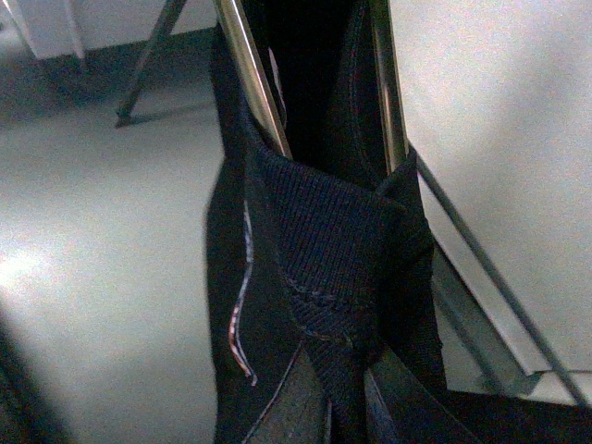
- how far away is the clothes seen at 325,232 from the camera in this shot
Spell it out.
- Seven centimetres
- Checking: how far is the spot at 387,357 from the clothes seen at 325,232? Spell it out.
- Three centimetres
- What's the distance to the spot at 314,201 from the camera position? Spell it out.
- Seven centimetres
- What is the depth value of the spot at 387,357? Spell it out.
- Seven centimetres
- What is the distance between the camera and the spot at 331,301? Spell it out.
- Seven centimetres
